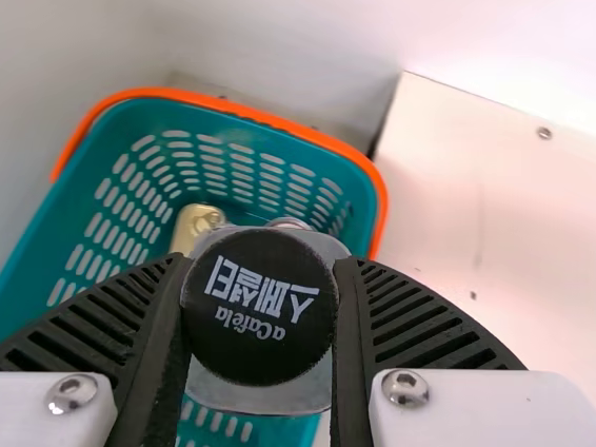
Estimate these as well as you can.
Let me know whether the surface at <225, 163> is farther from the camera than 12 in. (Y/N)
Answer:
Y
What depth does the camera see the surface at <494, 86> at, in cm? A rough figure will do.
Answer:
around 44 cm
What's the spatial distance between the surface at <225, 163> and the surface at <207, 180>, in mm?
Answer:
around 53 mm
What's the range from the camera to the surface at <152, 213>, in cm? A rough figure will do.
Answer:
around 48 cm
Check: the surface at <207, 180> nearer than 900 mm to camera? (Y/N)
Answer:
Y
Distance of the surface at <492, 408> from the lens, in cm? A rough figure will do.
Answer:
around 6 cm
